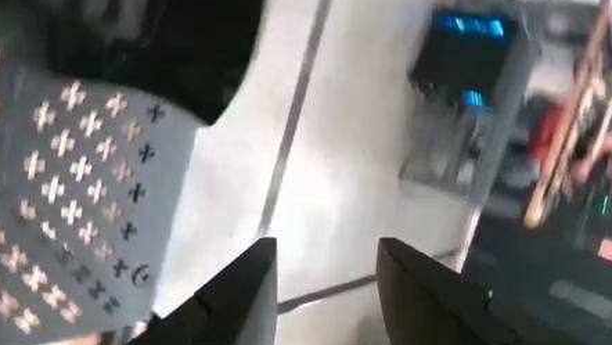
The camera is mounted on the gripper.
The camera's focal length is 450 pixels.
<question>From where the camera stands, is the spot at pixel column 600, row 211 or the spot at pixel column 43, row 144 closer?</question>
<answer>The spot at pixel column 43, row 144</answer>
<question>Estimate how far the spot at pixel column 445, row 21 lies from the spot at pixel column 470, row 251 in the physical scene. Measure in feet. Roughly is fine. Say it as you would aloud.</question>
<answer>Five feet</answer>
<question>What's the camera depth reading for the spot at pixel column 298, row 114 in feet? Roughly is fine. Say it as you would aloud.</question>
<answer>Five feet</answer>
<question>what depth is the spot at pixel column 445, row 21 at
Measure in feet. Roughly is fine. Say it as you would aloud.</question>
<answer>Six feet</answer>
<question>The spot at pixel column 470, row 251 vs the spot at pixel column 99, row 324, which is nearer the lens?</question>
<answer>The spot at pixel column 99, row 324</answer>
<question>How much distance separates the camera from the spot at pixel column 544, row 225 in feet? Roughly is fine. Say it as you would aloud.</question>
<answer>Nine feet</answer>
